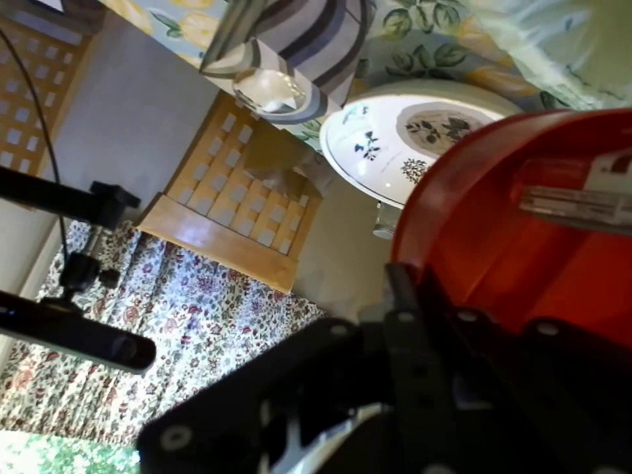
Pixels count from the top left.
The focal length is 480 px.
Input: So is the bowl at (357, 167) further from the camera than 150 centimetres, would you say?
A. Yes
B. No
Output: B
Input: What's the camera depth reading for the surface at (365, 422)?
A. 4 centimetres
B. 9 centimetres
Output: B
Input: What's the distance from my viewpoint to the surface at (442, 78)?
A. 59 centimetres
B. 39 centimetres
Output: A
